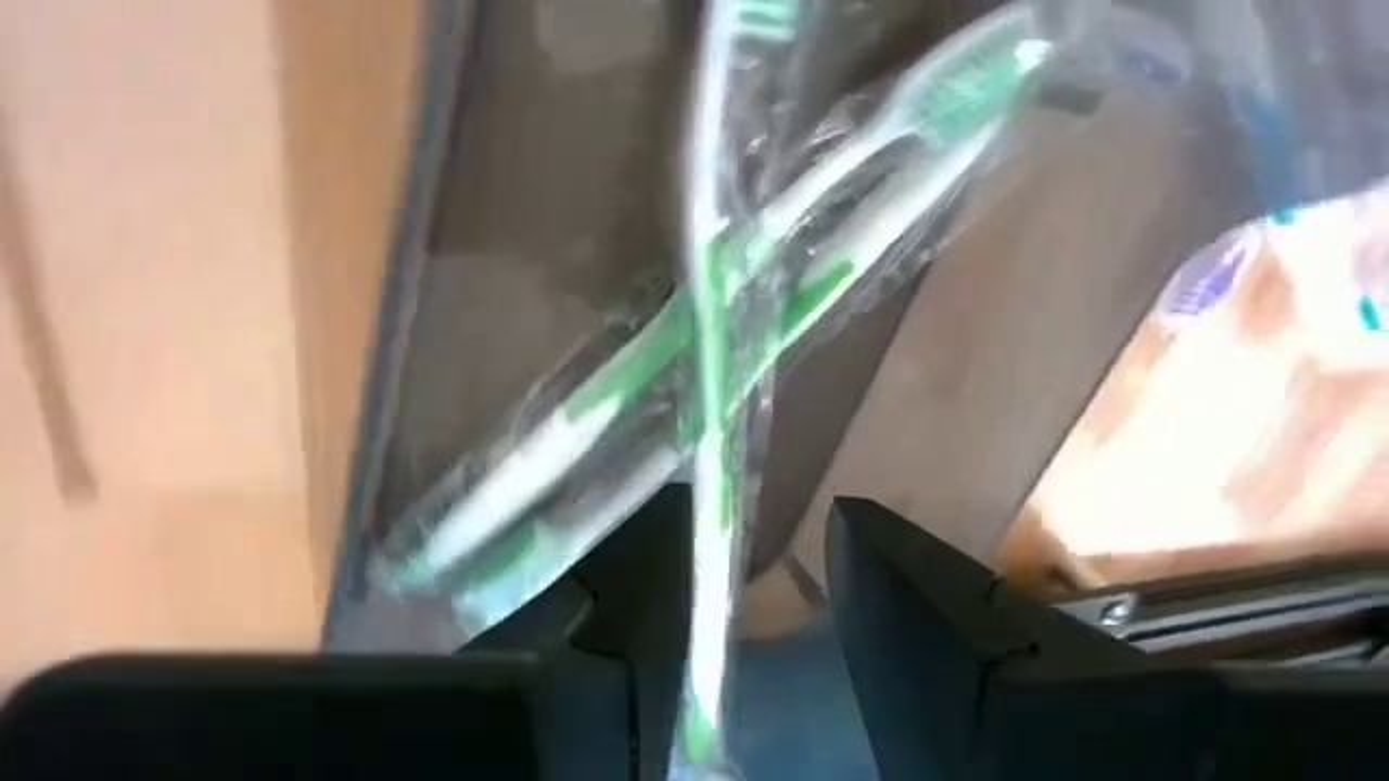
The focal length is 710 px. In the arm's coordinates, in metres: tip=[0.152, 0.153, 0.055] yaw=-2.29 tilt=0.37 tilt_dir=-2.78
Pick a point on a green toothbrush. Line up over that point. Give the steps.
Green toothbrush: pixel (706, 326)
Spot straight below the gripper: (648, 335)
Gap right in the picture ≈ 0.013 m
Gap up in the picture ≈ 0.002 m
Picture right, in the arm's axes = (cos(yaw), sin(yaw)) = (cos(-2.29), sin(-2.29)) = (-0.659, -0.752)
Picture up, in the arm's axes = (-sin(yaw), cos(yaw)) = (0.752, -0.659)
Move = gap right × picture right + gap up × picture up = 0.013 × (-0.659, -0.752) + 0.002 × (0.752, -0.659) = (-0.007, -0.011) m
New position = tip + move = (0.152, 0.153) + (-0.007, -0.011) = (0.145, 0.142) m
Distance to move = √((-0.007)² + (-0.011)²) = 0.013 m
Lined up already (within 0.02 m)? 0.013 < 0.02, so yes
